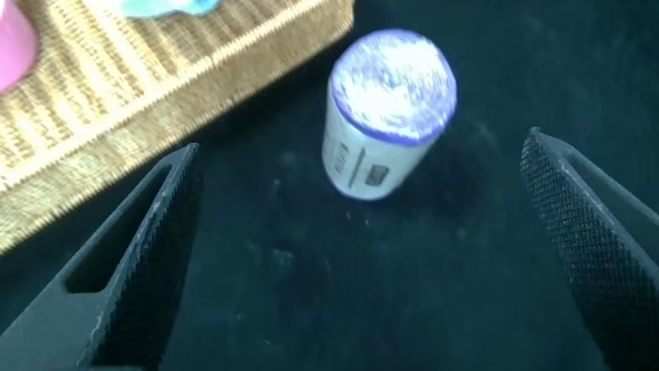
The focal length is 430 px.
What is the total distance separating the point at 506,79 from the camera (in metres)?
0.356

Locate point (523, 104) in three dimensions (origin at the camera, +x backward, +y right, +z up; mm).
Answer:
(-351, 159, 66)

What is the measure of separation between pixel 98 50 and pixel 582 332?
0.408 metres

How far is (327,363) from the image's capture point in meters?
0.281

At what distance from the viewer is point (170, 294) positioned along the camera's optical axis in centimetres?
9.9

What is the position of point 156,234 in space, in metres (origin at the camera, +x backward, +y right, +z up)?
(-0.091, -0.036, -0.010)

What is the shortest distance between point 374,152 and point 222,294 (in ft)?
0.466

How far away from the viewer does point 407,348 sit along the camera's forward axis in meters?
0.289

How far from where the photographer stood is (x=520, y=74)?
35.9 centimetres

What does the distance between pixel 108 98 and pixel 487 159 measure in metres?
0.289

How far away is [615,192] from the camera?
93 millimetres

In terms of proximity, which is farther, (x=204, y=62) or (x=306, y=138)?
(x=306, y=138)

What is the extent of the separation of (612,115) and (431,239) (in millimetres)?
196

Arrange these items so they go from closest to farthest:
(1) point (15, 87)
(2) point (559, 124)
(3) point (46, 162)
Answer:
(3) point (46, 162) → (1) point (15, 87) → (2) point (559, 124)

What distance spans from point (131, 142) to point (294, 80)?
0.129m

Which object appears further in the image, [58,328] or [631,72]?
[631,72]

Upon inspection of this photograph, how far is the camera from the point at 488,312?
301 mm

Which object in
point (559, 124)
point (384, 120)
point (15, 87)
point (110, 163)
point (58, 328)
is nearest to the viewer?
point (58, 328)

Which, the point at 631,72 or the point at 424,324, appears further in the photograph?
the point at 631,72

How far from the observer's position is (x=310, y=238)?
0.993 feet

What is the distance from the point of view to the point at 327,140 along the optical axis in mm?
268

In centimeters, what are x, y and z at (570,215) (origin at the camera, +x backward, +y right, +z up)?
(-9.9, 5.5, -0.7)

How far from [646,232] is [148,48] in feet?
1.098
